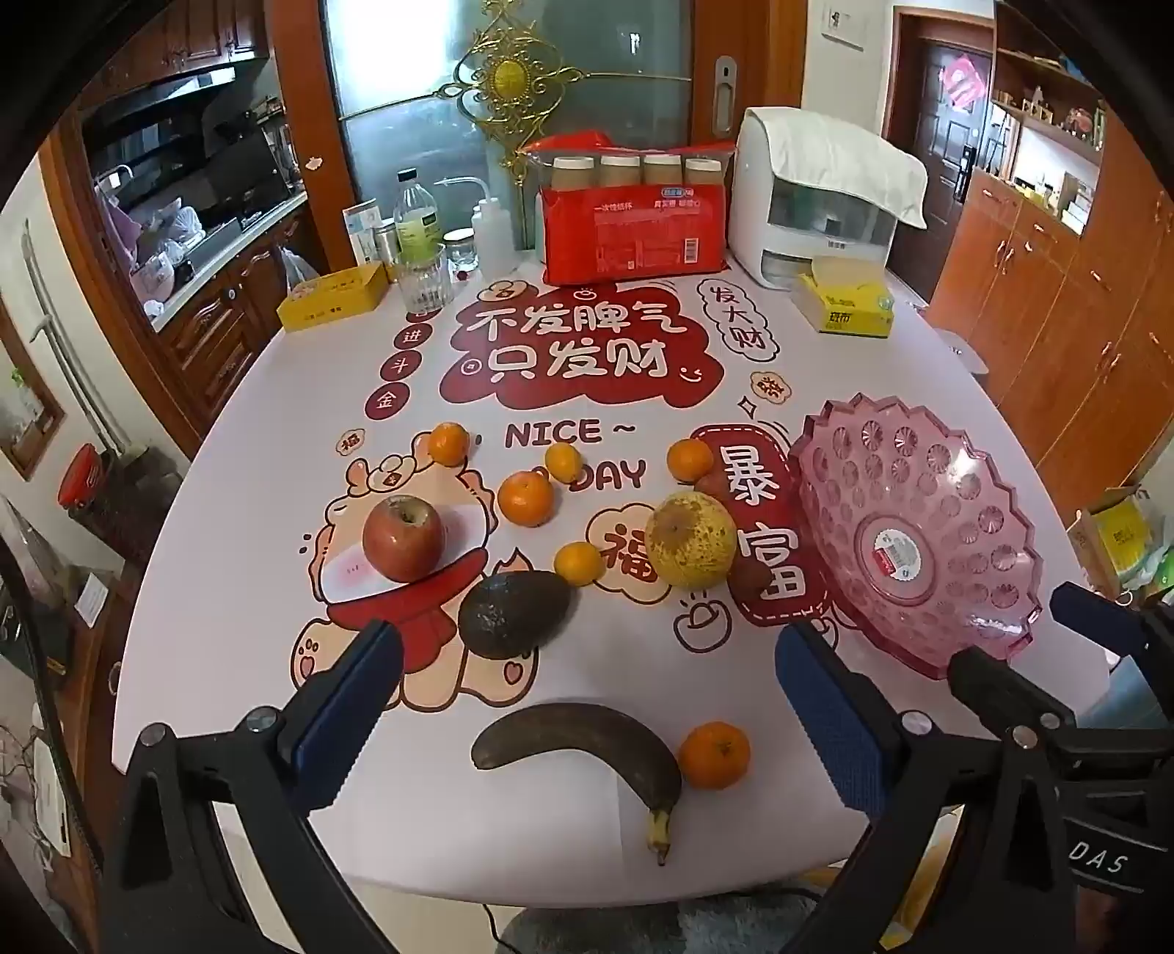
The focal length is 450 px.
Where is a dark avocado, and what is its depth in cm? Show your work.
Pixel: (511, 614)
Opposite edges: (511, 573), (520, 654)
Apparent span = sqrt((520 - 511)^2 + (654 - 573)^2) = 81 px
Actual span ≈ 5.4 cm
Depth = focal length * actual span / apparent span = 450 * 5.4 / 81 = 30.0 cm
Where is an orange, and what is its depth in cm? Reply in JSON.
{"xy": [715, 753], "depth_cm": 22.6}
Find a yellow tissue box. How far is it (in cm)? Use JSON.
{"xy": [348, 293], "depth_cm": 58.2}
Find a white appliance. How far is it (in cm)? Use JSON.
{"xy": [817, 183], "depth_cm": 42.9}
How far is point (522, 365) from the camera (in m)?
0.496
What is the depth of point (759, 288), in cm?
61.0
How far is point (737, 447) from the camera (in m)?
0.413
